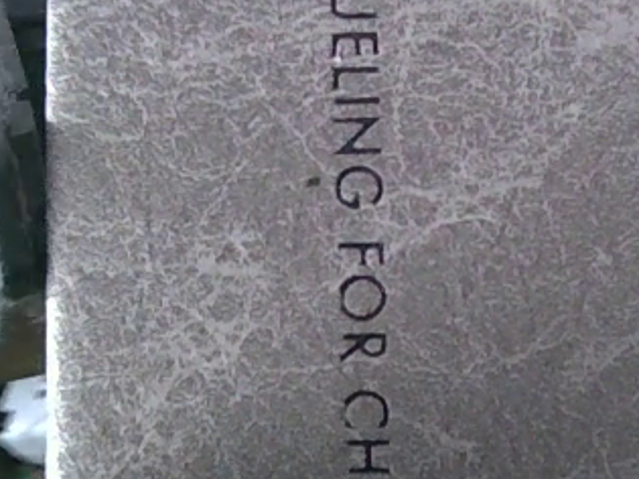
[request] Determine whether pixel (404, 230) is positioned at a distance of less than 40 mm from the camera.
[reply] No
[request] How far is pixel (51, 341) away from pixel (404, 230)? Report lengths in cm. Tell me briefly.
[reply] A straight line from pixel (51, 341) to pixel (404, 230) would be 3.6 cm long.
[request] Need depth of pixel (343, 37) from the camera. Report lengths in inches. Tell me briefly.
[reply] Pixel (343, 37) lies at roughly 3.1 in from the camera.
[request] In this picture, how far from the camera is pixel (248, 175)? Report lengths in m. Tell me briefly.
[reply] From the lens, pixel (248, 175) is about 0.079 m away.
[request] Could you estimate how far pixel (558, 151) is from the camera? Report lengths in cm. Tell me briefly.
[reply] Pixel (558, 151) appears at a camera distance of 7.6 cm.
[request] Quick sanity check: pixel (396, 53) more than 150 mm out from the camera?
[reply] No
